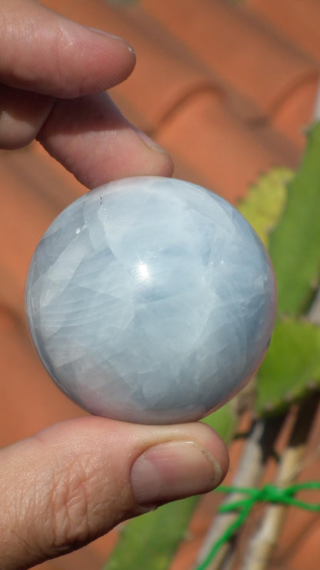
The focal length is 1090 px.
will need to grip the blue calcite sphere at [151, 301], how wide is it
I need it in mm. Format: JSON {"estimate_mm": 50}
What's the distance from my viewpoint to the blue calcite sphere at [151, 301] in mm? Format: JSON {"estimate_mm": 215}
